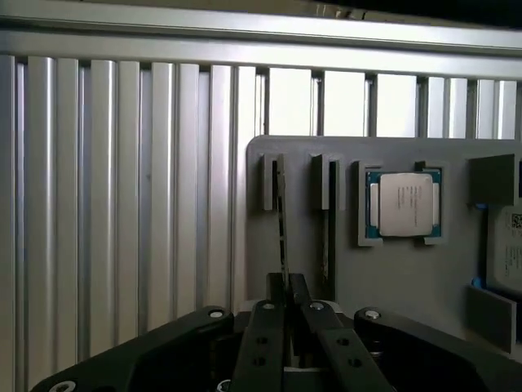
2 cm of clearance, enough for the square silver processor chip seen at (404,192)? no
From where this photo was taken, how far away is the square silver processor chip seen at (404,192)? approx. 21.3 cm
